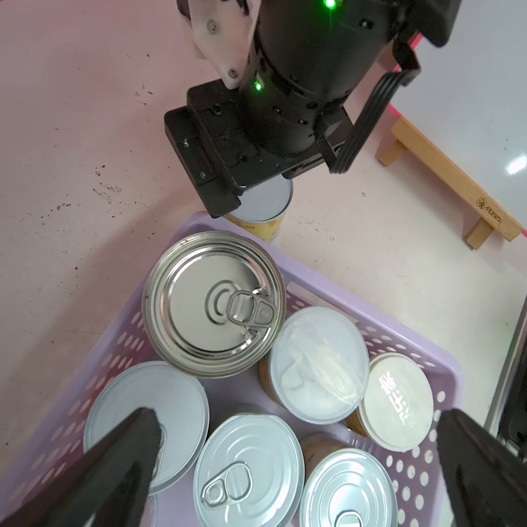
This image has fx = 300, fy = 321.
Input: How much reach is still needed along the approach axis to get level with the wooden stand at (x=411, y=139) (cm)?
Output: roughly 31.3 centimetres
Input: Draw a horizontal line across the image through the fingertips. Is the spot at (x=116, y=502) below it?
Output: yes
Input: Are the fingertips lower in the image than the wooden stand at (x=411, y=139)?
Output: yes
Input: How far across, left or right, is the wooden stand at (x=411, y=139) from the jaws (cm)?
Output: right by 13.7 centimetres
